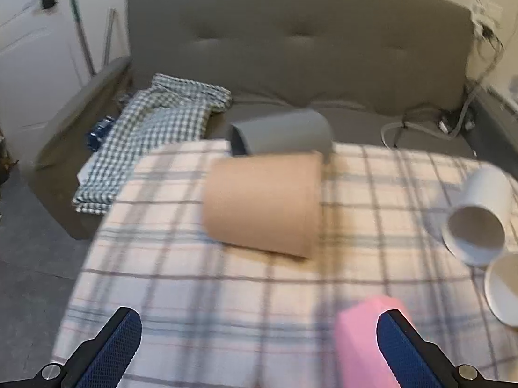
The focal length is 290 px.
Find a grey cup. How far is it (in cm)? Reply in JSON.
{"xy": [283, 134], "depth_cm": 27.1}
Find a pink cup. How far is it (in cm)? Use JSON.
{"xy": [367, 377], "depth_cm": 14.4}
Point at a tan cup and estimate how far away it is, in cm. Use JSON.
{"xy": [264, 204], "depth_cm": 20.4}
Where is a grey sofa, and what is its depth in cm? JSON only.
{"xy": [297, 50], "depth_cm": 74.8}
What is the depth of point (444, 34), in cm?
61.5
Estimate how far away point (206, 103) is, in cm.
72.3
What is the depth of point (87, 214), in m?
0.611
